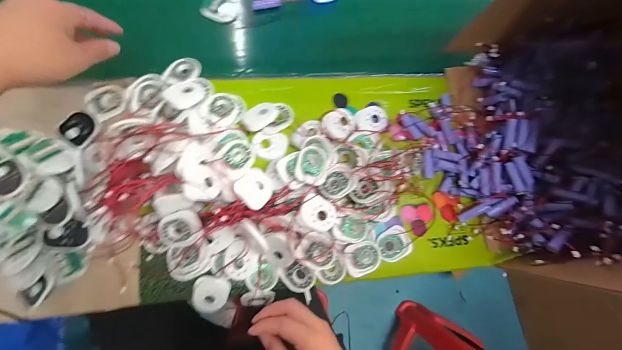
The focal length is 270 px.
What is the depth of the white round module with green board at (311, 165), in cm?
40.0
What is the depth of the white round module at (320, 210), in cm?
39.3
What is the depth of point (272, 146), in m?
0.424
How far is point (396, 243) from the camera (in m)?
0.418
